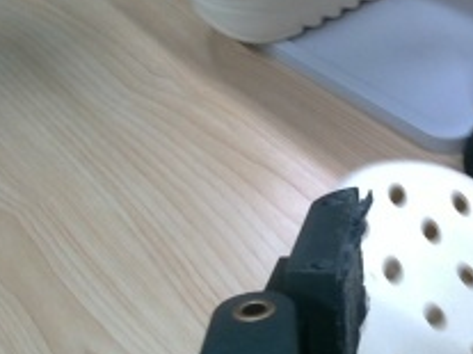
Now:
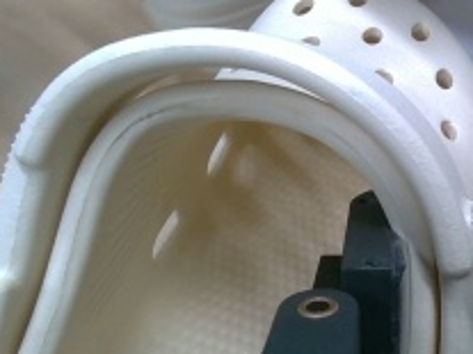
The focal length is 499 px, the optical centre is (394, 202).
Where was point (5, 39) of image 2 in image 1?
[52, 10]
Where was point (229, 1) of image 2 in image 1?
out of view
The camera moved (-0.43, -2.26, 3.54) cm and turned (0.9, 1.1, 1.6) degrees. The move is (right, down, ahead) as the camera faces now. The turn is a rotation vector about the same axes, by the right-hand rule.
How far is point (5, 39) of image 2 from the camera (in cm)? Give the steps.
In image 1: (52, 10)
Lens distortion: small
Corrected for the turn = (52, 10) rotated by (-0.9, -1.1, -1.6) degrees = (35, 26)
Shift in x = 35 − 5 = 30 px
Pixels from centre = 35 − 394 = -359 px
Depth = (focal length × move right − pixels from centre × move ahead) / shift = (499 × (-0.43) − (-359) × 3.54) / 30 = (-214.57 − (-1270.86)) / 30 = 1056.29 / 30 = 35.2 cm
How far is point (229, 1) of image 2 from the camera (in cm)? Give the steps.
In image 1: out of view, so can't triangulate
Estimated depth ≈ 25.8 cm
